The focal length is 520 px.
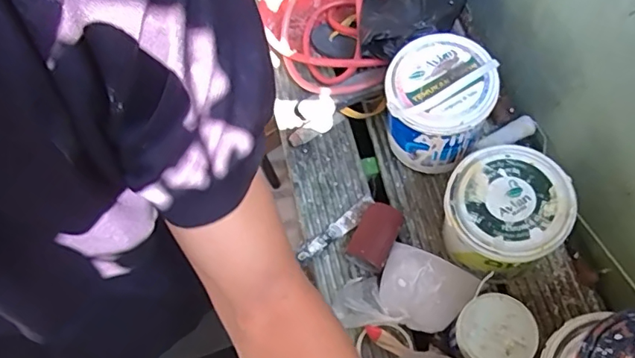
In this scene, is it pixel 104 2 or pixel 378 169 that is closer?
pixel 104 2

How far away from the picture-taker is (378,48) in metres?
0.94

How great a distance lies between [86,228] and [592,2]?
733mm

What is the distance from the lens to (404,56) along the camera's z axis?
34.13 inches

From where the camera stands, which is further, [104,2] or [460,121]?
[460,121]

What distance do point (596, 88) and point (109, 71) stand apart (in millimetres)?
755

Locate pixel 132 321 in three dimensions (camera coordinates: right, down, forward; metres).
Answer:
(-0.174, 0.134, 0.483)

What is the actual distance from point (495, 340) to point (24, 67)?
0.69 meters

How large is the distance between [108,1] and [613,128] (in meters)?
0.76

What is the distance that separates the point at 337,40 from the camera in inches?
43.10

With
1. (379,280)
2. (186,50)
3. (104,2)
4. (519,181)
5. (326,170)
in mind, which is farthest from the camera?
(326,170)

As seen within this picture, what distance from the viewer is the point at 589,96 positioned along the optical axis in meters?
0.79

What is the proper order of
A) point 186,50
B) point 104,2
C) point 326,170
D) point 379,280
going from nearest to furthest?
point 104,2 → point 186,50 → point 379,280 → point 326,170

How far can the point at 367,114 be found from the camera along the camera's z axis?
102.8 centimetres

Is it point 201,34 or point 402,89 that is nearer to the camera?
point 201,34

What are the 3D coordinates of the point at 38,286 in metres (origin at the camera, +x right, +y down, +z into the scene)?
(-0.175, 0.068, 0.324)

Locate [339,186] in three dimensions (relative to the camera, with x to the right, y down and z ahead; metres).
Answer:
(0.043, 0.015, 1.000)

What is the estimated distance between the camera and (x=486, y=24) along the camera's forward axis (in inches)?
40.45

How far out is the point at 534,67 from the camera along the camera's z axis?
91.1 centimetres

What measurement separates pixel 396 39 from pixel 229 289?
0.70m

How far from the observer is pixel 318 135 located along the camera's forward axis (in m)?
1.04

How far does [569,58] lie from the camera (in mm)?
813

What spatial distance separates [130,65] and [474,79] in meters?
0.72
